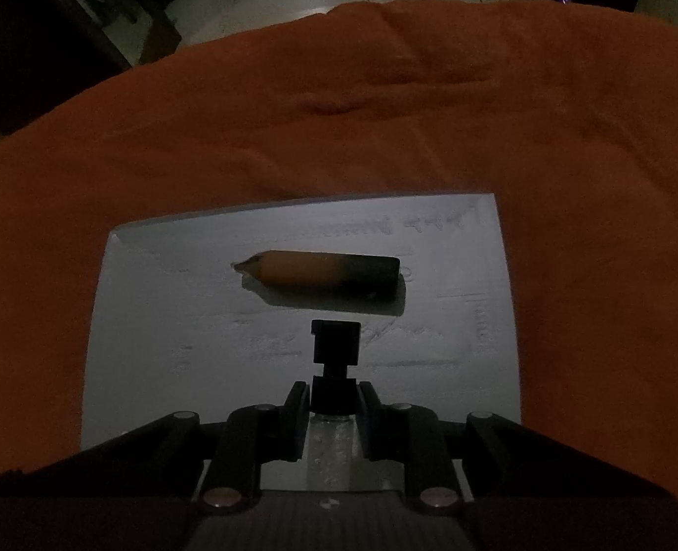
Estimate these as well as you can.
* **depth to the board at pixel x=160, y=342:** 252 mm.
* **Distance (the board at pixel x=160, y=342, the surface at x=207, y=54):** 403 mm.
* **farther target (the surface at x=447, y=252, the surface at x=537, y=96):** The surface at x=537, y=96.
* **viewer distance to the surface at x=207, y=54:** 422 mm.
